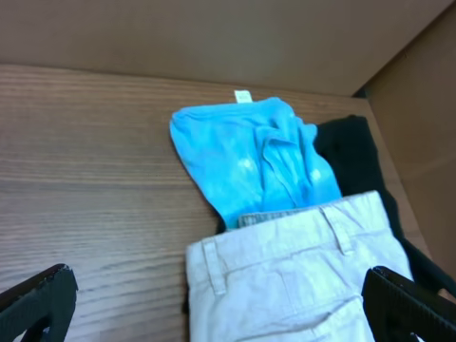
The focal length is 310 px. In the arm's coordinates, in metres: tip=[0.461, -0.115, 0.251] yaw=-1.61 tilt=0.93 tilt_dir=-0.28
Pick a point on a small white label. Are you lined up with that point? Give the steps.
Small white label: at (243, 95)
Going straight down, the gripper lands at: (140, 311)
Error right in the image ≈ 0.120 m
Error up in the image ≈ 0.311 m
Image right, in the arm's axes = (cos(yaw), sin(yaw)) = (cos(-1.61), sin(-1.61)) = (-0.039, -0.999)
Image up, in the arm's axes = (-sin(yaw), cos(yaw)) = (0.999, -0.039)
Move = error right * image right + error up * image up = 0.120 * (-0.039, -0.999) + 0.311 * (0.999, -0.039) = (0.306, -0.132) m
Goal = tip + move = (0.461, -0.115) + (0.306, -0.132) = (0.767, -0.247) m
Length of the move = sqrt(0.306^2 + (-0.132)^2) = 0.333 m
Lined up (within 0.02 m)? 0.333 >= 0.02, so no
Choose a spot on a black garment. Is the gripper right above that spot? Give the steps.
Black garment: at (345, 145)
Going straight down, the gripper lands at: (140, 311)
Error right in the image ≈ 0.258 m
Error up in the image ≈ 0.221 m
Image right, in the arm's axes = (cos(yaw), sin(yaw)) = (cos(-1.61), sin(-1.61)) = (-0.039, -0.999)
Image up, in the arm's axes = (-sin(yaw), cos(yaw)) = (0.999, -0.039)
Move = error right * image right + error up * image up = 0.258 * (-0.039, -0.999) + 0.221 * (0.999, -0.039) = (0.211, -0.266) m
Goal = tip + move = (0.461, -0.115) + (0.211, -0.266) = (0.672, -0.381) m
Length of the move = sqrt(0.211^2 + (-0.266)^2) = 0.340 m
Lined up (within 0.02 m)? 0.340 >= 0.02, so no
